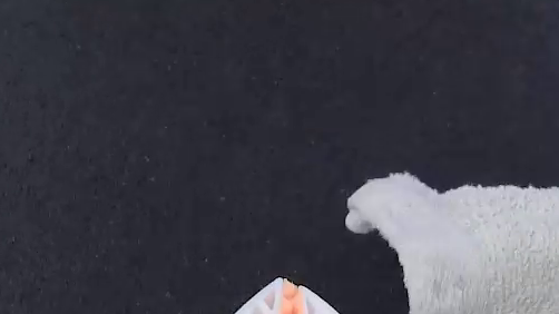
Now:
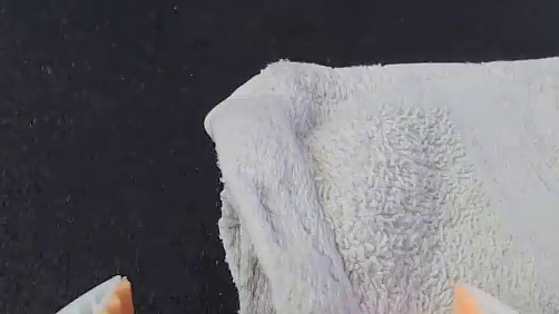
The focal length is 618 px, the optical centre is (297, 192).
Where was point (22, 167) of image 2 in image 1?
out of view
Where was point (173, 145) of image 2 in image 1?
out of view
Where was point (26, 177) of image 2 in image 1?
out of view
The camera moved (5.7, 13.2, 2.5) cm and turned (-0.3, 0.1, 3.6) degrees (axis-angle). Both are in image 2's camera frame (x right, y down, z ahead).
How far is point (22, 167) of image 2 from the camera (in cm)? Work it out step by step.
In image 1: out of view, so can't triangulate
Depth by eye ≈ 14.7 cm
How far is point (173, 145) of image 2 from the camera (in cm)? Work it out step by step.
In image 1: out of view, so can't triangulate
Depth by eye ≈ 15.7 cm
